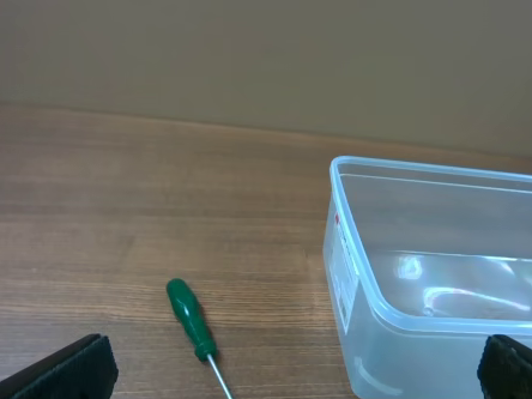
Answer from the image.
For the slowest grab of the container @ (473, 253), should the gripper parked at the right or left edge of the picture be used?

left

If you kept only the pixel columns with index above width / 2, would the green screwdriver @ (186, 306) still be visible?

no

